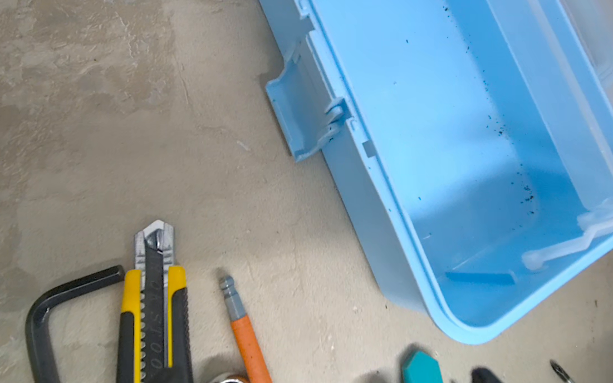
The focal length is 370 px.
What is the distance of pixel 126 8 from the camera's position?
0.223m

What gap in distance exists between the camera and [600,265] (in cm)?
27.3

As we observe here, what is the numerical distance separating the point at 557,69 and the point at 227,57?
0.181 meters

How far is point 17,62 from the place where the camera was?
20.5 cm

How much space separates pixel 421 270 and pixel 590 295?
19.4cm

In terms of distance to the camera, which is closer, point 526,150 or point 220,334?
point 220,334

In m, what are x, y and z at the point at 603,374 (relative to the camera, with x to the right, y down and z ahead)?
(0.210, 0.120, 0.258)

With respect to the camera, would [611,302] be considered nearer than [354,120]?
No

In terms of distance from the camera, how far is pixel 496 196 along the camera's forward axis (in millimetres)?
261

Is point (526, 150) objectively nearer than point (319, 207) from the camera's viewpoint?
No

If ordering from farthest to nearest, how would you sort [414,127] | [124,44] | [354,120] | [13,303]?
[414,127], [124,44], [13,303], [354,120]

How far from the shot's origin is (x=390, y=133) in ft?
0.814

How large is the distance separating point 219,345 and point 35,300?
0.088 meters

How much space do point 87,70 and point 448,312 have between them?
0.221 meters

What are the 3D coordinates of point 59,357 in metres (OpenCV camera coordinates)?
(-0.118, 0.074, 0.189)

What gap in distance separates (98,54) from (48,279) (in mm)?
116

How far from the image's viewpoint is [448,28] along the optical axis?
27.4cm

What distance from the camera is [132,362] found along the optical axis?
0.182 metres

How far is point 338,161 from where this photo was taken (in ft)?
0.693

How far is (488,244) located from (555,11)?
0.141 meters

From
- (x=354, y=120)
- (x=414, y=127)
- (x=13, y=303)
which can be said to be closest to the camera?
(x=354, y=120)

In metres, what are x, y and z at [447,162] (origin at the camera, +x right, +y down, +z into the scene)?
(0.099, -0.020, 0.256)

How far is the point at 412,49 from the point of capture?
0.865 ft
